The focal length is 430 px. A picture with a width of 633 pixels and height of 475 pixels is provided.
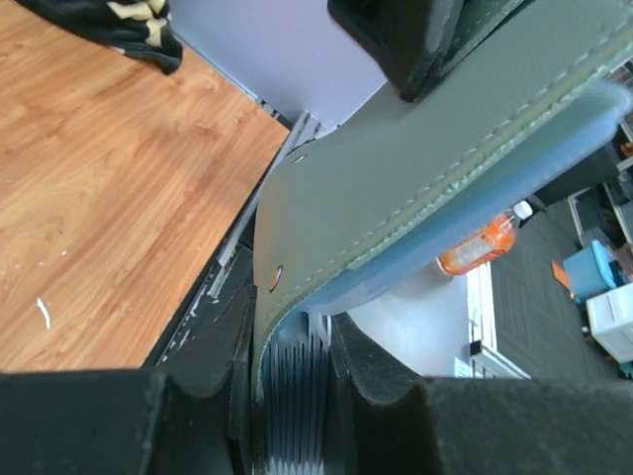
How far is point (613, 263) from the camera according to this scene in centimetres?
372.2

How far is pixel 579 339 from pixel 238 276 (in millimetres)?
3457

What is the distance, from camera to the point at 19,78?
0.522 meters

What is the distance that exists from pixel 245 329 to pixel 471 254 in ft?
2.722

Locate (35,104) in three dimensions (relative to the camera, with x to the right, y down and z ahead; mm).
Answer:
(-355, -168, 518)

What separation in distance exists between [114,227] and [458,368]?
627 millimetres

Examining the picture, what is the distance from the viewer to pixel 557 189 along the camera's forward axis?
2.398m

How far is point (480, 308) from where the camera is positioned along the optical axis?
3.073 ft

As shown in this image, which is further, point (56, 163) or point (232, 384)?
point (56, 163)

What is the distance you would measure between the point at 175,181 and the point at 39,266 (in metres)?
0.221

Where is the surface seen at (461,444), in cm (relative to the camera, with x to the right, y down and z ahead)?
(1.1, 1.5, 3.1)

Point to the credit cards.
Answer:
(353, 208)

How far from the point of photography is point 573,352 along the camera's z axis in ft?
10.118

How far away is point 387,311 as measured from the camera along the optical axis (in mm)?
742

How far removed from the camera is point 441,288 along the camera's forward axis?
0.886 metres

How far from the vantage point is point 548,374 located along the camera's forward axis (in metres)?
2.696

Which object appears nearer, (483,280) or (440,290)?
(440,290)

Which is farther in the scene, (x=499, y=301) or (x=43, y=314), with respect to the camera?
(x=499, y=301)
